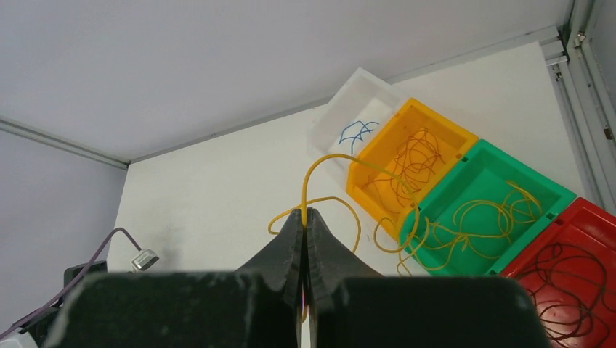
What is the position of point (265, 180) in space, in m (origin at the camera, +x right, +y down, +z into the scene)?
(-0.090, 0.013, 0.680)

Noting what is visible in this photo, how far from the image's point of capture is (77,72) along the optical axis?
0.620 m

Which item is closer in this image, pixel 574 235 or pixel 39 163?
pixel 574 235

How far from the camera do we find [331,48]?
55.2 centimetres

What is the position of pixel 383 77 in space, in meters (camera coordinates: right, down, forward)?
(0.151, -0.189, 0.614)

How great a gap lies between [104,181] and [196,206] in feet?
1.412

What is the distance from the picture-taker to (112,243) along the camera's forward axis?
0.916 meters

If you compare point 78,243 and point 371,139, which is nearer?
point 371,139

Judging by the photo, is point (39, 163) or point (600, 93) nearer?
point (600, 93)

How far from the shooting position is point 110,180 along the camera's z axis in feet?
3.281

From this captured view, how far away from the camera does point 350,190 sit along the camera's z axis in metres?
0.518

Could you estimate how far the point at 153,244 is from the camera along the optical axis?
0.810m

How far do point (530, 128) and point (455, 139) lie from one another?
0.113 meters

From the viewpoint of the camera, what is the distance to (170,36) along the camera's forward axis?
1.741 feet

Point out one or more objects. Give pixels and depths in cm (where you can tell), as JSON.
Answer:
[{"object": "green bin", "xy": [483, 218], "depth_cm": 43.8}, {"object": "yellow cable", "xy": [331, 198]}]

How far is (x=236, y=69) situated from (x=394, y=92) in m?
0.304

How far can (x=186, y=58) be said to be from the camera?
579 mm

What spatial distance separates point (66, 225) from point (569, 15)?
4.010 ft
